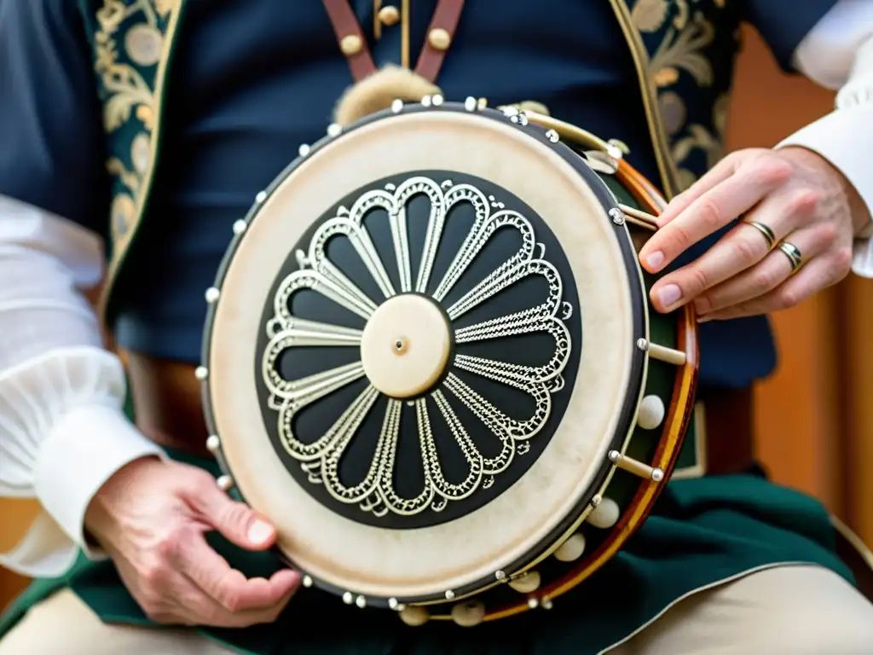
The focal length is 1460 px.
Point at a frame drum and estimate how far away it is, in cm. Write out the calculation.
Pixel: (446, 359)
Edges: (442, 617), (455, 106)
Span in pixels = sqrt((455 - 442)**2 + (617 - 106)**2) = 511 px
Actual span ~ 30.7 cm
Distance = focal length * actual span / span in pixels = 1460 * 30.7 / 511 = 87.7 cm
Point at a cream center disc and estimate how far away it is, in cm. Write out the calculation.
Pixel: (405, 346)
Edges: (393, 397), (417, 295)
Span in pixels = sqrt((417 - 393)**2 + (397 - 295)**2) = 105 px
Actual span ~ 6.3 cm
Distance = focal length * actual span / span in pixels = 1460 * 6.3 / 105 = 87.6 cm
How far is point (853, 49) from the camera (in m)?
1.033
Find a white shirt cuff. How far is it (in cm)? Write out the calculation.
Pixel: (83, 464)
Edges: (54, 519), (115, 408)
Span in pixels = sqrt((115 - 54)**2 + (519 - 408)**2) = 127 px
Actual span ~ 8.8 cm
Distance = focal length * actual span / span in pixels = 1460 * 8.8 / 127 = 101.2 cm
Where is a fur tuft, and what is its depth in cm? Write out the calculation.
Pixel: (380, 94)
Edges: (333, 111), (424, 78)
Span in pixels = sqrt((424 - 333)**2 + (111 - 78)**2) = 97 px
Actual span ~ 6.4 cm
Distance = focal length * actual span / span in pixels = 1460 * 6.4 / 97 = 96.3 cm
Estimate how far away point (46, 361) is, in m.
1.047
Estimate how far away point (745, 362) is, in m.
1.080
